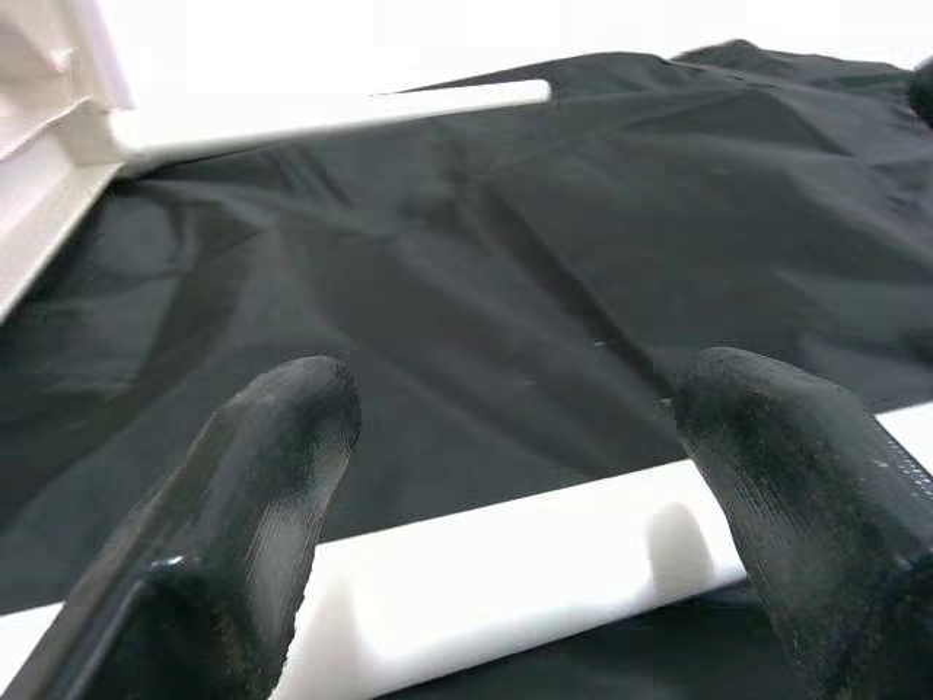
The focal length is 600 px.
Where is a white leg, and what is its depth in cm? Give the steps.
Pixel: (496, 575)
Edge pixels: (479, 509), (512, 654)
Size in the image = √((512 − 479)² + (654 − 509)²) = 149 px
Actual size ≈ 3.0 cm
Depth = focal length × actual size ÷ size in the image = 600 × 3.0 ÷ 149 = 12.1 cm
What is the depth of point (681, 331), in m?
0.24
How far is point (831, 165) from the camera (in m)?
0.36
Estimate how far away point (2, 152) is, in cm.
28.8
